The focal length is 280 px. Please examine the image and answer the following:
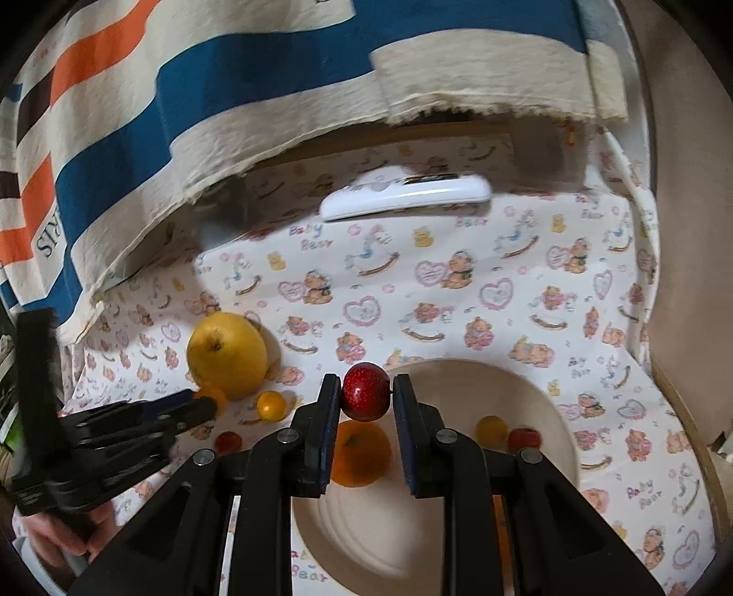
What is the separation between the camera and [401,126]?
31.3 cm

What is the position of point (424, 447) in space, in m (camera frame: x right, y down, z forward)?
(0.017, 0.042, 0.076)

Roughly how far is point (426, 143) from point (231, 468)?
355 millimetres

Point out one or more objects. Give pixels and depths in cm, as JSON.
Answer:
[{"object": "cream bowl", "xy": [546, 405], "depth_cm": 16.7}, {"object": "white remote", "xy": [403, 197], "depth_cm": 20.1}, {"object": "red speckled fruit", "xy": [367, 392], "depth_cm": 11.5}, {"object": "yellow-orange fruit", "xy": [271, 406], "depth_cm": 24.2}, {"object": "bear-print cloth", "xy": [458, 321], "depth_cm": 26.8}, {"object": "small yellow fruit", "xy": [491, 429], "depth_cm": 17.2}]

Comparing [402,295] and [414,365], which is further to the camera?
[402,295]

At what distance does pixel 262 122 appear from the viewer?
16.1 centimetres

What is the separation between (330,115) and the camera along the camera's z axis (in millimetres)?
209

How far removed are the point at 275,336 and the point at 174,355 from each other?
6.91 inches

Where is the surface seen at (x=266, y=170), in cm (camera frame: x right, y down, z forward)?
(-13.1, -18.3, 32.3)

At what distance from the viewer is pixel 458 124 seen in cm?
29.8

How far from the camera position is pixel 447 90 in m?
0.119

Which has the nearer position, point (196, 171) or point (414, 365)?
point (196, 171)

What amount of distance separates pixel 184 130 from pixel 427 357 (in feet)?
0.946

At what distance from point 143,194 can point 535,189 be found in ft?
1.178

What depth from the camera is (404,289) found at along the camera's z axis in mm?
256

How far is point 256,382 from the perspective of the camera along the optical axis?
10.37 inches

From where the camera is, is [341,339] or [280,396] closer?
[280,396]

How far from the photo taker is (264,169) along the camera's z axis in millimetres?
324
